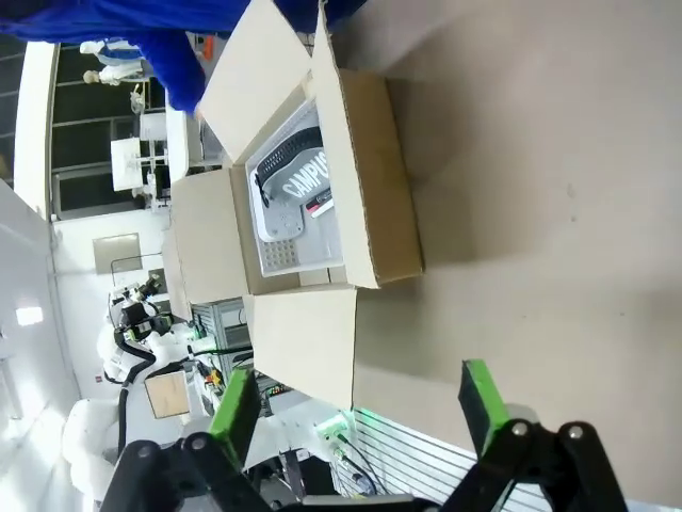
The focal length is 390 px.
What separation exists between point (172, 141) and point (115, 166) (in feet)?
9.244

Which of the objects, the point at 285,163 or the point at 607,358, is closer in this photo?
the point at 607,358

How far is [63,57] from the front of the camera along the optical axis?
4258 millimetres

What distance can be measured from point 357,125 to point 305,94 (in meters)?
0.102

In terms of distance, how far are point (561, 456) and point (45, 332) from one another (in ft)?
16.559

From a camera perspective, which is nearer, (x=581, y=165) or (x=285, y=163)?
(x=581, y=165)

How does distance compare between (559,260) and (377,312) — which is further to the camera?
(377,312)

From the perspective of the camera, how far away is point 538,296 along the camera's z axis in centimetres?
31.8

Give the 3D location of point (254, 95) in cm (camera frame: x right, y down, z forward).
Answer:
(-12.5, -24.2, 50.2)

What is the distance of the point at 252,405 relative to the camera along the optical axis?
130mm

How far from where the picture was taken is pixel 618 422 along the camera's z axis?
25.5 cm

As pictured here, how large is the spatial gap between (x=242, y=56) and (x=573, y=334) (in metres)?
0.511

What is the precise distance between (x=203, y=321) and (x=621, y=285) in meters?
2.677

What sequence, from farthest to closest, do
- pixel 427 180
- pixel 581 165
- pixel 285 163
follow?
1. pixel 285 163
2. pixel 427 180
3. pixel 581 165

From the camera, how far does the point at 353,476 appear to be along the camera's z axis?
0.956m

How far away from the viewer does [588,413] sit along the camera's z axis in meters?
0.281

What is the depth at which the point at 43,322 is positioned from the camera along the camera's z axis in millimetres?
3557

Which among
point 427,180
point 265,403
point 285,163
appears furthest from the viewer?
point 265,403

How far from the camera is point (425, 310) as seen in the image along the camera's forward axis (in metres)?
0.453

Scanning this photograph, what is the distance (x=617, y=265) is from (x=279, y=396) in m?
2.478

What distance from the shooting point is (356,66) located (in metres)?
0.483

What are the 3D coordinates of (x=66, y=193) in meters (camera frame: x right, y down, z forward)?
(-3.797, -0.997, 4.300)

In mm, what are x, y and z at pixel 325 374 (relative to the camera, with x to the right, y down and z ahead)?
(-19, 128, 439)
